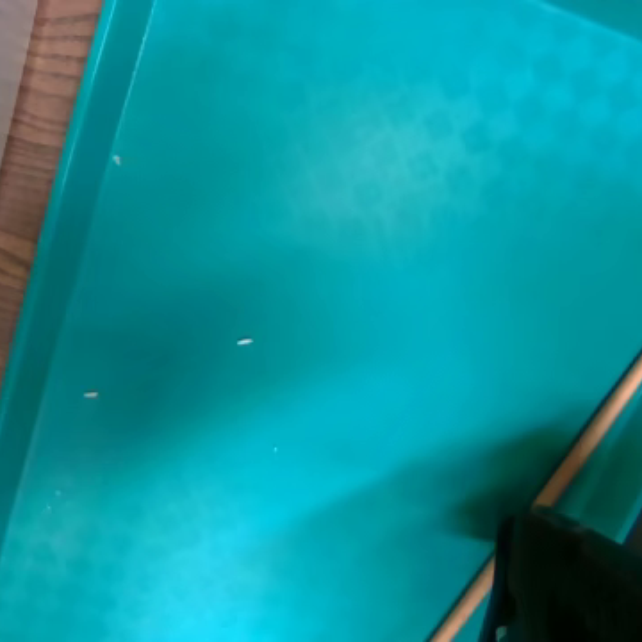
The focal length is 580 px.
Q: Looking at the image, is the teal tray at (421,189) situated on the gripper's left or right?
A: right
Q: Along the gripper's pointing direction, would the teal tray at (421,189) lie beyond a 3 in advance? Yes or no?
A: Yes.
